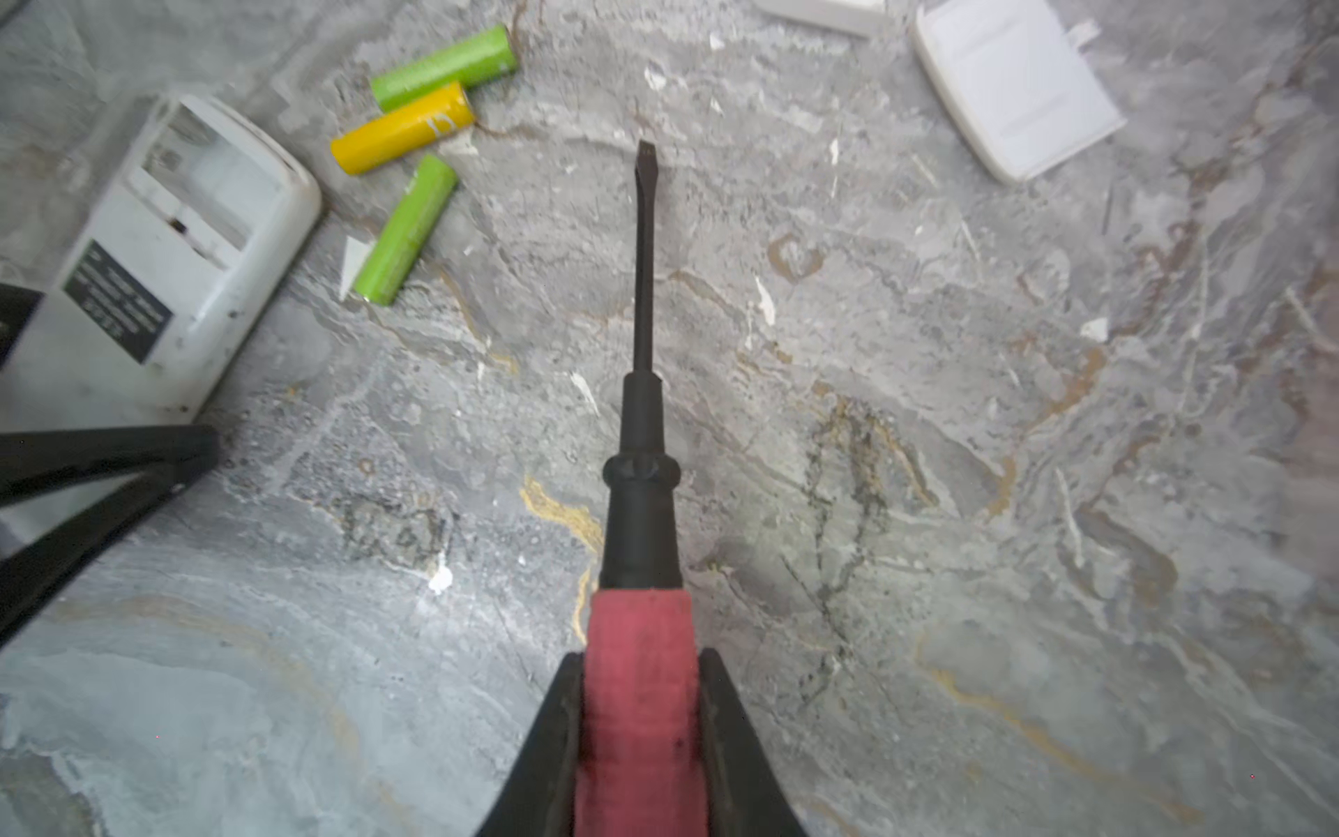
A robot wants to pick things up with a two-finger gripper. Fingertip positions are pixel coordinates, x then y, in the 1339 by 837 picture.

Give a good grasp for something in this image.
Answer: [[359, 211], [461, 282]]

